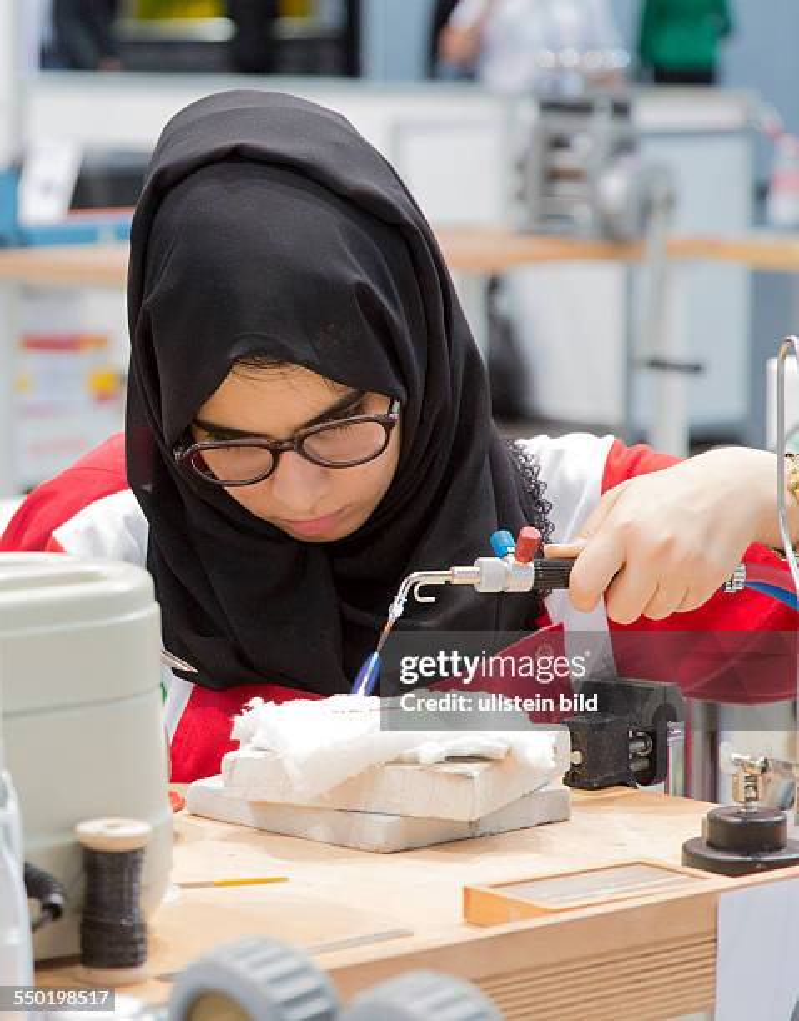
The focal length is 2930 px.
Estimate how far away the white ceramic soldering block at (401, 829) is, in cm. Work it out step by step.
Edge pixels: (186, 809), (567, 819)
Real size ≈ 18.0 cm
Apparent size = √((567 - 186)² + (819 - 809)²) = 381 px
Distance = focal length · real size / apparent size = 2930 · 18.0 / 381 = 138.4 cm
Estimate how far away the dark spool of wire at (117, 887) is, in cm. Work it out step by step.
Edge pixels: (112, 818), (112, 972)
Real size ≈ 6.2 cm
Apparent size = 972 - 818 = 154 px
Distance = focal length · real size / apparent size = 2930 · 6.2 / 154 = 118.0 cm
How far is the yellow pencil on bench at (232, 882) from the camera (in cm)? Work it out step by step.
Edge pixels: (175, 886), (289, 879)
Real size ≈ 5.0 cm
Apparent size = √((289 - 175)² + (886 - 879)²) = 114 px
Distance = focal length · real size / apparent size = 2930 · 5.0 / 114 = 128.5 cm
